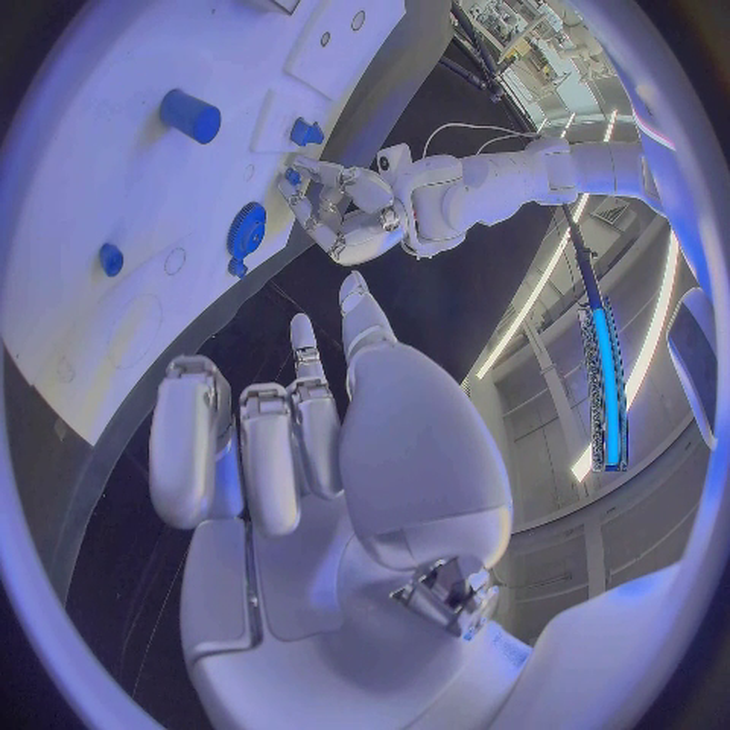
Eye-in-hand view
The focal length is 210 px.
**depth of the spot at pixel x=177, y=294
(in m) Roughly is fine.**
0.16 m

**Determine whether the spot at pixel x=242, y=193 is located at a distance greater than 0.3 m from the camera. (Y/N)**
N

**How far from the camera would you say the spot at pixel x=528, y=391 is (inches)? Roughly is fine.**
84 in

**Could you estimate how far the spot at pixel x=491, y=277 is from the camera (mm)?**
847 mm

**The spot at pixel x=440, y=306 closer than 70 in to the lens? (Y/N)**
Y

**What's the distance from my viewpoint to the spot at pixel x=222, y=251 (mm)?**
202 mm

